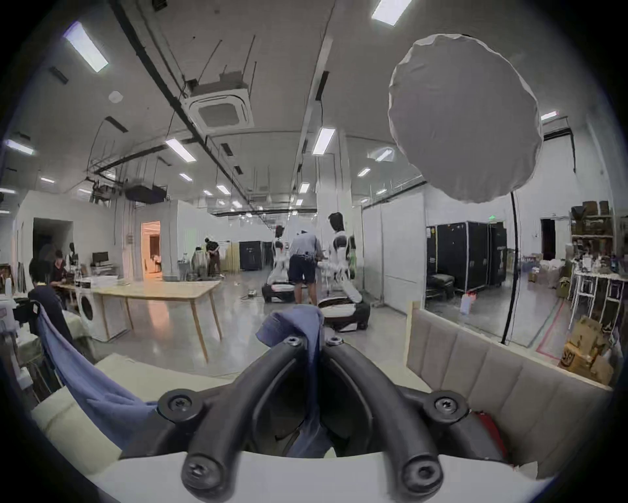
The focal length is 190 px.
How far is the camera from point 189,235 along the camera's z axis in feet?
20.631

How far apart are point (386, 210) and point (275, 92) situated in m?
3.998

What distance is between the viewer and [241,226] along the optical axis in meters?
7.305

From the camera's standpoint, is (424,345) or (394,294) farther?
(394,294)

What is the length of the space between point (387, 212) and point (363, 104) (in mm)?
3638

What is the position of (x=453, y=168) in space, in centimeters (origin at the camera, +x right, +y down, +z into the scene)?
(69.6, -41.9, 69.7)

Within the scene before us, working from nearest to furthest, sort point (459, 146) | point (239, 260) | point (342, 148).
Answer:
point (459, 146), point (342, 148), point (239, 260)

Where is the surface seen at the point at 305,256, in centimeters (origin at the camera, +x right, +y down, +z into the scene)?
(-12.9, 7.3, 271.5)

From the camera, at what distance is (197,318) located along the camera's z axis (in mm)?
1491

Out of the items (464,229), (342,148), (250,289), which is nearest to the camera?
(464,229)

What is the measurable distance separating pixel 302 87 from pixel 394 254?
4.398 metres

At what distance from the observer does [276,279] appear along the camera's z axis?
145.62 inches

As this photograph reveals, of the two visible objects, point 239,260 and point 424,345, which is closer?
point 424,345

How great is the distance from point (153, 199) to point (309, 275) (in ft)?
22.051

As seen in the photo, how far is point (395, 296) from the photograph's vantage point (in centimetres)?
276.4

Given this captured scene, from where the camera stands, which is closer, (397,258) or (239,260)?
(397,258)

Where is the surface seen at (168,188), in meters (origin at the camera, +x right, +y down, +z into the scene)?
(-6.388, -2.768, 6.205)

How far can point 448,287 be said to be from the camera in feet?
9.084

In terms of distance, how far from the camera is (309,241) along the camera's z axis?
2.823 metres

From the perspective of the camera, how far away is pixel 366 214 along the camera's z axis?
3.599 meters

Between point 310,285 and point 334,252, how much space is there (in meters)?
0.830

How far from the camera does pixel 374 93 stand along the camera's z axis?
3479mm

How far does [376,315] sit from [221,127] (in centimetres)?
407.2
